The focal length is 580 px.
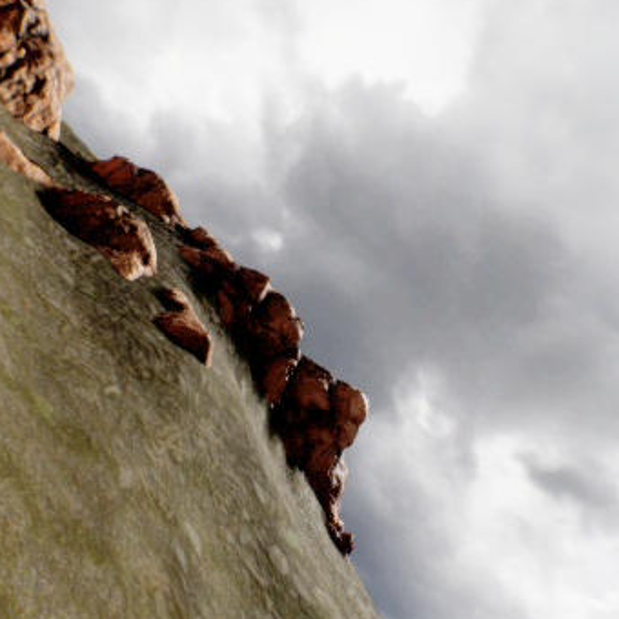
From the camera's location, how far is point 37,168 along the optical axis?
30960 millimetres

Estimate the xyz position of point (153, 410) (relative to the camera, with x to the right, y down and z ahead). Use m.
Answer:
(-5.54, 3.60, 20.54)

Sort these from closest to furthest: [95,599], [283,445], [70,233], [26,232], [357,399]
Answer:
[95,599], [26,232], [70,233], [283,445], [357,399]

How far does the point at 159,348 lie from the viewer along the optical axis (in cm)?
2395

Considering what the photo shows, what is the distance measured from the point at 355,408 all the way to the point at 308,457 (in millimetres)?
5338

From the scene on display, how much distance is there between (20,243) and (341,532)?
3143 centimetres

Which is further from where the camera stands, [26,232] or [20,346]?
[26,232]

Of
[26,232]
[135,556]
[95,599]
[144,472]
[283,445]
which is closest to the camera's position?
[95,599]

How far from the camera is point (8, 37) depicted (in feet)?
115

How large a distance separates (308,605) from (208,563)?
20.2 ft

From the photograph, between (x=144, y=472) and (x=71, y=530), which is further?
(x=144, y=472)

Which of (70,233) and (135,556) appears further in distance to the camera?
(70,233)

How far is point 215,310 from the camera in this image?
114ft

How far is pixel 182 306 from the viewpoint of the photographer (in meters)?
28.7

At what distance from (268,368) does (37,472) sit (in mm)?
25730

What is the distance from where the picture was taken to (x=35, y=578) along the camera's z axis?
9.81 metres

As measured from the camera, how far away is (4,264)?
59.4 feet

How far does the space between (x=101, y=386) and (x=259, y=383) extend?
18979 millimetres

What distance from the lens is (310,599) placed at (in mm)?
22138

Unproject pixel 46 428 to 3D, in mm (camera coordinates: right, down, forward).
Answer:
(-6199, 2816, 13657)

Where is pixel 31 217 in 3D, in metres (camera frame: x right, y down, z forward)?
(-11.49, -3.76, 24.20)

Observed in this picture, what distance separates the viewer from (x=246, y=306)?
36.6 m

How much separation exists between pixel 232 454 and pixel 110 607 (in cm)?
1289
